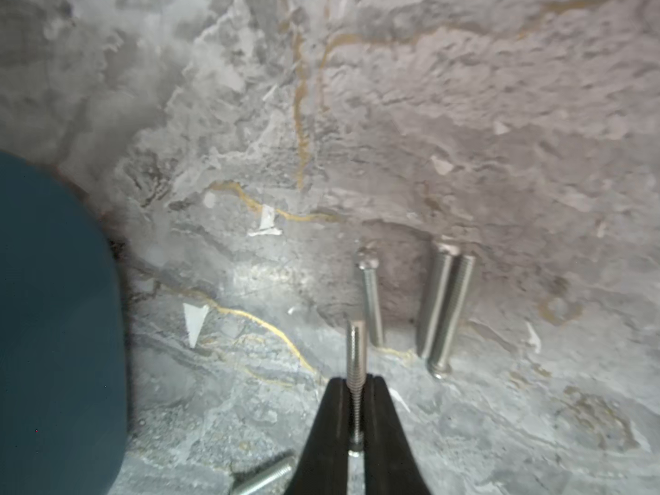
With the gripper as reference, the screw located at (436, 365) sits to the right.
